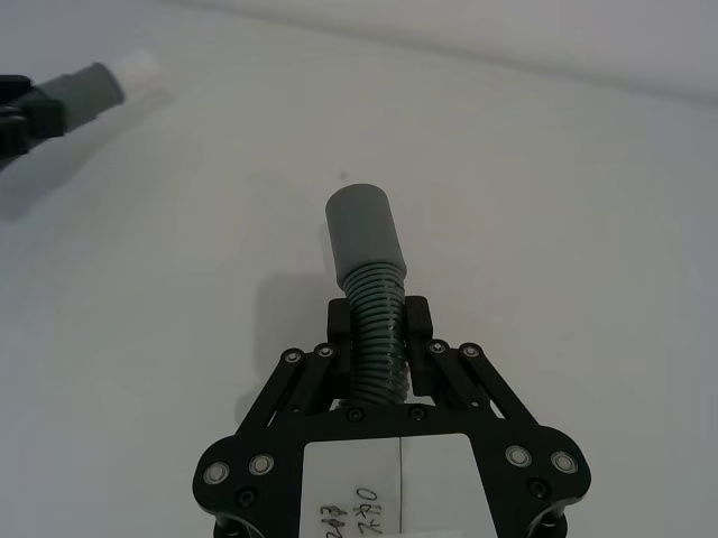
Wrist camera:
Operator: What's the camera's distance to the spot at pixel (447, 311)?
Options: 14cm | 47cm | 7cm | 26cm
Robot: 26cm
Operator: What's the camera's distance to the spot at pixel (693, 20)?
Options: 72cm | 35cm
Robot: 35cm
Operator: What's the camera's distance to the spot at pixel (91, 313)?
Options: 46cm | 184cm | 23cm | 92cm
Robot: 23cm
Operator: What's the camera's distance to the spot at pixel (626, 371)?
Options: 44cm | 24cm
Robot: 24cm
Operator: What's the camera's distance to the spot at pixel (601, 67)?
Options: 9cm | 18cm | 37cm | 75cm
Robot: 37cm
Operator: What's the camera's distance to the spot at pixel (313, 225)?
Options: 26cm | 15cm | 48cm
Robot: 26cm
